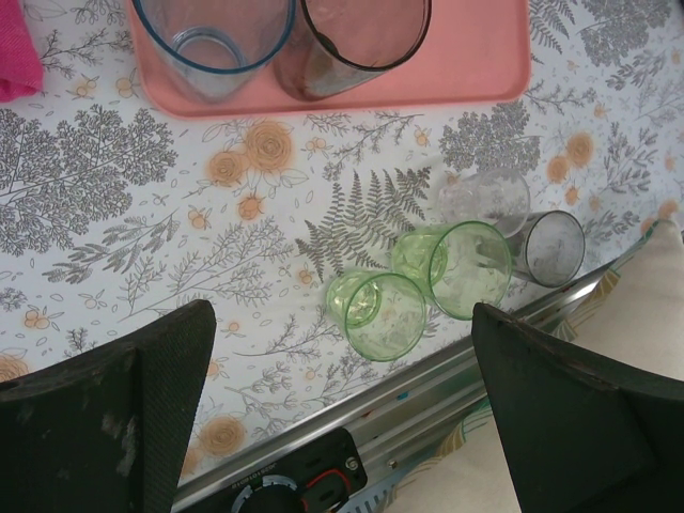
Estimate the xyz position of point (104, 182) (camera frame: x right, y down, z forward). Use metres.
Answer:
(-0.186, -0.060, 0.330)

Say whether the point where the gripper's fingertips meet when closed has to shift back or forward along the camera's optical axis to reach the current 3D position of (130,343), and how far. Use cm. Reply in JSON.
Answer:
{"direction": "back", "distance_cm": 4.9}

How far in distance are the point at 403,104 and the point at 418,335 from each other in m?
0.221

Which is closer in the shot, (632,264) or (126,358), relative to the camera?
(126,358)

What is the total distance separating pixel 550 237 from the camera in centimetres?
39.0

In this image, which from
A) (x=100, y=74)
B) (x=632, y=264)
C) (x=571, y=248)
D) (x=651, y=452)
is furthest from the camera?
(x=632, y=264)

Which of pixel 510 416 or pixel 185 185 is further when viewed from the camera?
pixel 185 185

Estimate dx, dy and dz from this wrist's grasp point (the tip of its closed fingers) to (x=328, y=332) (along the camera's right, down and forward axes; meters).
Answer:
(-0.010, 0.055, 0.259)

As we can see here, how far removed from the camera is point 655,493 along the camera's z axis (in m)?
0.064

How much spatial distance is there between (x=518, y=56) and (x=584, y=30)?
0.104m

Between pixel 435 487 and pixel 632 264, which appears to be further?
pixel 632 264

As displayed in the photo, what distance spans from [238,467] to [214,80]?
338mm

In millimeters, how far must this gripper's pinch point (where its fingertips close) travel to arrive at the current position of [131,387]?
75

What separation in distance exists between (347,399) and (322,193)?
20.6 cm

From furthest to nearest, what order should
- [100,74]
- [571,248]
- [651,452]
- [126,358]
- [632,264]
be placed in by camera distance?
[632,264] > [571,248] > [100,74] > [126,358] > [651,452]

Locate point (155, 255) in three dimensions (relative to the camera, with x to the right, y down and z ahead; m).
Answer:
(-0.152, -0.001, 0.348)

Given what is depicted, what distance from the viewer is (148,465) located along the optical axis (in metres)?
0.099

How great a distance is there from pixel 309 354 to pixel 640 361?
31.1cm

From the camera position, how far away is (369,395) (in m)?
0.431

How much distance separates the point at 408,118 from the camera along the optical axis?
41.1 cm

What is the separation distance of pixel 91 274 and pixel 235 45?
0.219 m

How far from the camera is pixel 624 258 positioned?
1.442 ft

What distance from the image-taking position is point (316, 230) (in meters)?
0.393

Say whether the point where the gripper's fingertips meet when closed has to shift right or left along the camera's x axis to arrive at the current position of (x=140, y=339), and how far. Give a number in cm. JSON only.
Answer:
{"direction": "left", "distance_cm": 5.0}

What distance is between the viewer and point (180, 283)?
0.357 meters

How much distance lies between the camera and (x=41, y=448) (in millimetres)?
65

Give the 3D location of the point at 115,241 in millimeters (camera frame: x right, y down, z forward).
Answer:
(-180, -13, 337)
